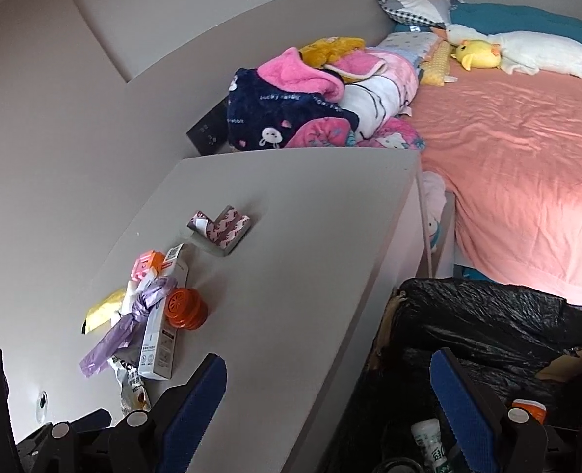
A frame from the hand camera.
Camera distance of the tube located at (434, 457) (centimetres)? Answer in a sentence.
The tube located at (434, 457) lies at roughly 29.0 centimetres from the camera.
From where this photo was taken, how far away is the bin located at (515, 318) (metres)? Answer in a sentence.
The distance between the lens and the bin located at (515, 318) is 0.258 metres.
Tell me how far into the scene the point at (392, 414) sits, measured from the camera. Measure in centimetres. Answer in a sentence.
The distance from the camera to the point at (392, 414) is 37.0 centimetres.
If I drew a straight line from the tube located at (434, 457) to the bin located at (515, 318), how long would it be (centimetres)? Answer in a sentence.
A string stretched from the tube located at (434, 457) to the bin located at (515, 318) would measure 22.1 centimetres.
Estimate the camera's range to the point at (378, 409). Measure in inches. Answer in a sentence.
The camera sees the point at (378, 409) at a depth of 12.6 inches.
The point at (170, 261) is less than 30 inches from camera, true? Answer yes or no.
Yes.
